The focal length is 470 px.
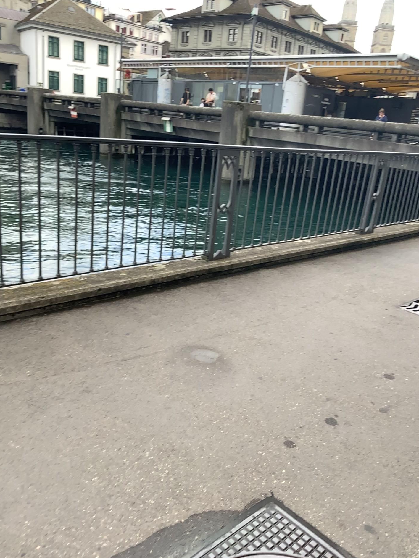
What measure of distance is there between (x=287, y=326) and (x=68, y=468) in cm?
192

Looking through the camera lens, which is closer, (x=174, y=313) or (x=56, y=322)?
(x=56, y=322)

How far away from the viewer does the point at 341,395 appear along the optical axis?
2553mm

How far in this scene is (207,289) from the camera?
3.91 metres

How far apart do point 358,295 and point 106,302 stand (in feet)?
7.09

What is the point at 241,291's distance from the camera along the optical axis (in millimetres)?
3924

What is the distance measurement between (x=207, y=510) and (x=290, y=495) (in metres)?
0.33

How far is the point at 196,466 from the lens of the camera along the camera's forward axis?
193 cm

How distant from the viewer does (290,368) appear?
2.79 m

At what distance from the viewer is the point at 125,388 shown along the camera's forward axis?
2.41 meters

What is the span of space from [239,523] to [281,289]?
2557mm

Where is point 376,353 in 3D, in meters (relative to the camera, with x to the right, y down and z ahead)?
(1.09, 0.48, 3.08)

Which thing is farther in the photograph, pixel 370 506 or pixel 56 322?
pixel 56 322

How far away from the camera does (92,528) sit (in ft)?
5.25

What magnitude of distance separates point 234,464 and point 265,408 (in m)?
0.46

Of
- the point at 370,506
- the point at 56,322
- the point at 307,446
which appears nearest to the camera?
the point at 370,506

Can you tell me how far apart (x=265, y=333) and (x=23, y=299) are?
1.61 metres

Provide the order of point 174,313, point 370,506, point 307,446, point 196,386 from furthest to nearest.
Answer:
point 174,313 > point 196,386 > point 307,446 > point 370,506

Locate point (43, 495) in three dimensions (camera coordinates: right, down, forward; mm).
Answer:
(-597, 779, 1717)

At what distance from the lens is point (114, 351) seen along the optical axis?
2.77 metres

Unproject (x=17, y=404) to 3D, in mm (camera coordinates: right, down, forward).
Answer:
(-889, 580, 2198)

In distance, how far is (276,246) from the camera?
15.8 ft

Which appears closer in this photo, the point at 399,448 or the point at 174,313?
the point at 399,448
